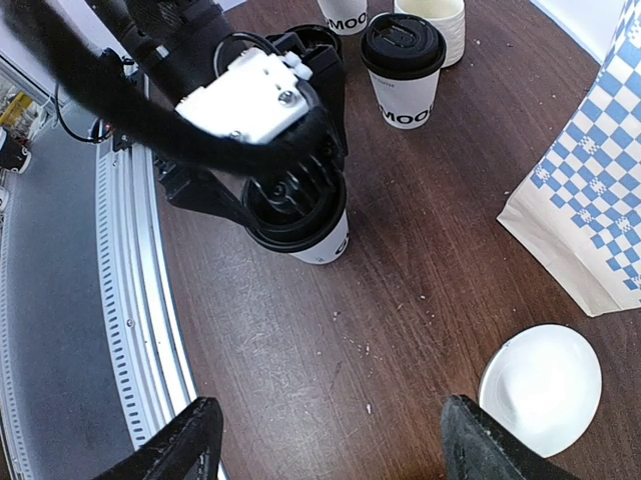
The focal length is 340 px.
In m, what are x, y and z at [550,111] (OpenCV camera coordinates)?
(0.295, -0.165, 0.358)

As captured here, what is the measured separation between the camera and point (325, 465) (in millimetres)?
295

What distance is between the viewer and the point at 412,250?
34.6cm

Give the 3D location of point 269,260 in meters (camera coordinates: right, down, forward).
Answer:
(-0.062, 0.026, 0.377)

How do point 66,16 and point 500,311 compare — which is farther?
point 66,16

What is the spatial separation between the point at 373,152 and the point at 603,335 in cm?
34.0

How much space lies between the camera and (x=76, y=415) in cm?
36.6

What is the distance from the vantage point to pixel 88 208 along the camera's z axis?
0.476 m

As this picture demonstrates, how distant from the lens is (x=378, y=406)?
0.305m

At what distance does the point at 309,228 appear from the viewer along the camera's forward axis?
251mm

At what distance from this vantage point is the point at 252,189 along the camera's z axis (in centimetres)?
26.0

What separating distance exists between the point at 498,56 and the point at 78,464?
2.872 ft

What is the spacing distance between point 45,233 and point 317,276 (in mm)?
541

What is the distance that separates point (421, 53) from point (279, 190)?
0.611 feet

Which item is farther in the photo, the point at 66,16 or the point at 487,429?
the point at 66,16

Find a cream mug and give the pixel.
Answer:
(431, 15)

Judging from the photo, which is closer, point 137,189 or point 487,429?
point 487,429

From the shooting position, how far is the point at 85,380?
380 mm
